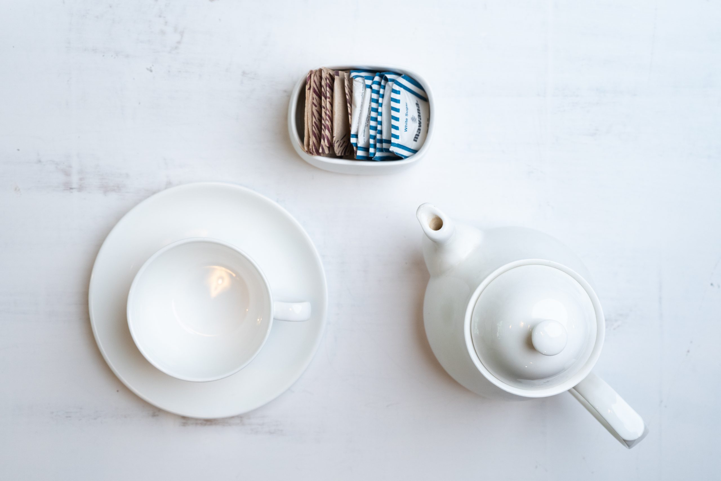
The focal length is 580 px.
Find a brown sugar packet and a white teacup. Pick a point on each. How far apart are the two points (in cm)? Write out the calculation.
Brown sugar packet: at (326, 112), depth ~ 38.0 cm
White teacup: at (202, 309), depth ~ 40.4 cm
Offset across the image ~ 16.0 cm
Depth offset = 40.4 - 38.0 = 2.4 cm
Total distance = sqrt(offset across the image**2 + depth offset**2) = sqrt(16.0**2 + 2.4**2) = 16.2 cm
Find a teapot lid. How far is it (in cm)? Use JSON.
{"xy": [535, 324], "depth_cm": 31.6}
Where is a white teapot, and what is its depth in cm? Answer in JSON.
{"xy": [518, 318], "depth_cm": 32.0}
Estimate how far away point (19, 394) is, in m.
0.425
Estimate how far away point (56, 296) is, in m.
0.423
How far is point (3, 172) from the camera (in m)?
0.423
